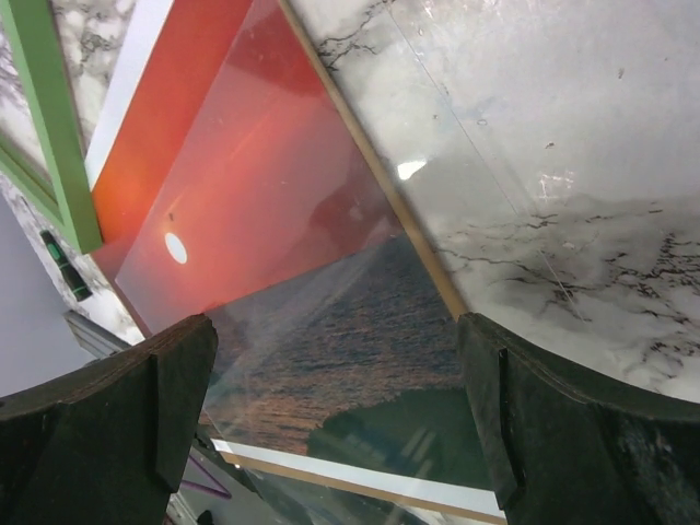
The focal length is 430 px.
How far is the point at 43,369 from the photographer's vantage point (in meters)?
0.73

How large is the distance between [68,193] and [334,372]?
271 millimetres

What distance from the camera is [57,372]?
2.447ft

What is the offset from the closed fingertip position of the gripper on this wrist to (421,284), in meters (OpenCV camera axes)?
(0.034, -0.012, 0.025)

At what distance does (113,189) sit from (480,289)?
29.4cm

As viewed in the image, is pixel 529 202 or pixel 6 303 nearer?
pixel 529 202

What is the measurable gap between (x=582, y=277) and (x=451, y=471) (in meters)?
0.14

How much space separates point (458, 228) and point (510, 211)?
20 millimetres

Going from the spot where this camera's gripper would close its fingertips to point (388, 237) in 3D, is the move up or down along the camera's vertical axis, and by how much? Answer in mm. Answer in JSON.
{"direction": "up", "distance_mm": 31}

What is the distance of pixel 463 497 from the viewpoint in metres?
0.23

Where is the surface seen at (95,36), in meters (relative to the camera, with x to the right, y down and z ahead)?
(-0.151, -0.134, 0.249)

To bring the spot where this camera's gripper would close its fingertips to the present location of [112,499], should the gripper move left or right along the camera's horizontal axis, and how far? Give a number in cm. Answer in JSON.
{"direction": "left", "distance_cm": 4.1}

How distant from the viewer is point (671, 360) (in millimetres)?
128

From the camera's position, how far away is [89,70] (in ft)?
0.90

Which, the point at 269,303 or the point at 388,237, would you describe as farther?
the point at 269,303

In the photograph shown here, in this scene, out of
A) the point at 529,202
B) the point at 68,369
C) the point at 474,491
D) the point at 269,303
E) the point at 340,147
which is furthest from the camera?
the point at 68,369

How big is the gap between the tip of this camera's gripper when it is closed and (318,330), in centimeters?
9.1

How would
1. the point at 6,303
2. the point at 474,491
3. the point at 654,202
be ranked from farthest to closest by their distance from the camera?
the point at 6,303, the point at 474,491, the point at 654,202

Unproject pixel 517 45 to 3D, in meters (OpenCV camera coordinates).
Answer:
(0.045, -0.059, 0.115)

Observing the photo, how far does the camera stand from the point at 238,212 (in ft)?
0.77

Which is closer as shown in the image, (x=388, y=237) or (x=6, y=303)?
(x=388, y=237)

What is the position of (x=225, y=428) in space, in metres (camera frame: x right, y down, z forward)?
(-0.127, 0.163, 0.427)

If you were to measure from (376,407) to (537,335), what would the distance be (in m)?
0.11

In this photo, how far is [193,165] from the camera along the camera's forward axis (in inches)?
9.40

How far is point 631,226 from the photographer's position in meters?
0.12

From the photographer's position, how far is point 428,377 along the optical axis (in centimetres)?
19.8

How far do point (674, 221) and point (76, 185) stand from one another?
1.291ft
